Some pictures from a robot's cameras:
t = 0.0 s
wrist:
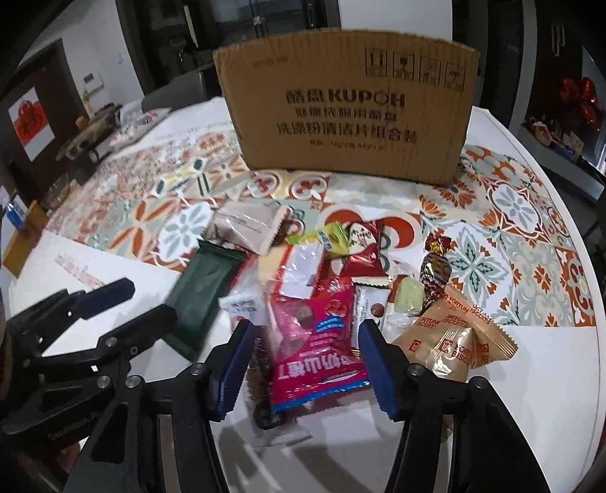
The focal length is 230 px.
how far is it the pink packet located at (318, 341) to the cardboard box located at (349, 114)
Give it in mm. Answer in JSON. {"answer_mm": 180}
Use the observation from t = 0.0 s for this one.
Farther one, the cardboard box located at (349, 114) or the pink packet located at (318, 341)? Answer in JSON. {"answer": "cardboard box"}
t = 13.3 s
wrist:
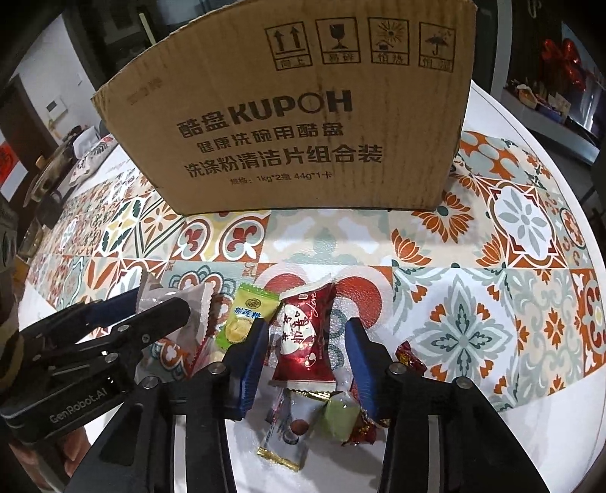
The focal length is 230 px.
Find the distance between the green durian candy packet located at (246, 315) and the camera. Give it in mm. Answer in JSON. {"answer_mm": 131}
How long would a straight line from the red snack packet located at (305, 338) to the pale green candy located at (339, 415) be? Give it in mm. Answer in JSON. {"answer_mm": 45}
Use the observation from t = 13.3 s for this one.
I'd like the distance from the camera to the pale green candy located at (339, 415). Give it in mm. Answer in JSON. {"answer_mm": 98}
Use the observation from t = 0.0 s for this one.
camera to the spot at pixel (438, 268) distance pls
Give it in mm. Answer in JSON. {"answer_mm": 139}
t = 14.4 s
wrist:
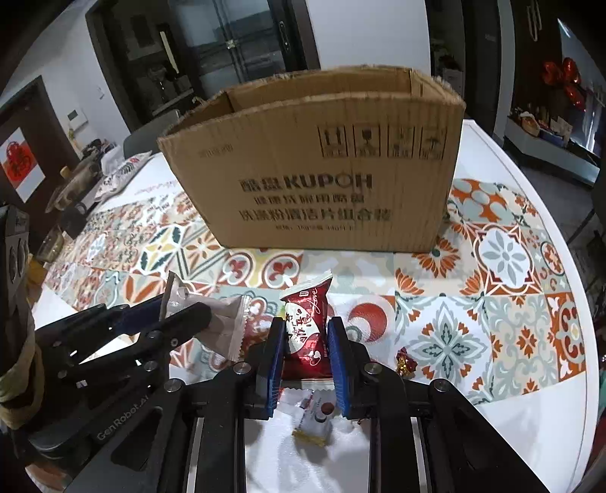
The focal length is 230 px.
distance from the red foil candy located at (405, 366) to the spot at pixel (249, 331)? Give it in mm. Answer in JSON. {"answer_mm": 135}
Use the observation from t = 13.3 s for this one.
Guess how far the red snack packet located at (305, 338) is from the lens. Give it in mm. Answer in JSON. {"answer_mm": 112}
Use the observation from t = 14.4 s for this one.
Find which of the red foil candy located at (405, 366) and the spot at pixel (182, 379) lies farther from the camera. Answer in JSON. {"answer": "spot at pixel (182, 379)"}
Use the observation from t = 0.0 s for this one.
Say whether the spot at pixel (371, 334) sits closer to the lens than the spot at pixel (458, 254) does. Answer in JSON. {"answer": true}
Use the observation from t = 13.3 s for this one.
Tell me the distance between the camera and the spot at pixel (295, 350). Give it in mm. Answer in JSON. {"answer_mm": 110}
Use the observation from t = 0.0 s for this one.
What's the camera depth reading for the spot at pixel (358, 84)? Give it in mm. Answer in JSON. {"answer_mm": 144}
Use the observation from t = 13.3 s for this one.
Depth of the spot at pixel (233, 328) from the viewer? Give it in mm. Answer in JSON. {"answer_mm": 127}
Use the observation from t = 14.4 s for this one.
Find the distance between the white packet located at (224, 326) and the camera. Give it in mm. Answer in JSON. {"answer_mm": 154}
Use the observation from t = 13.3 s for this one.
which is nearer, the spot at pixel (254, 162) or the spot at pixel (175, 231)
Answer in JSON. {"answer": "spot at pixel (254, 162)"}
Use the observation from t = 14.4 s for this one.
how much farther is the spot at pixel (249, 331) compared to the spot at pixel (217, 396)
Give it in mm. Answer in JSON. {"answer_mm": 139}
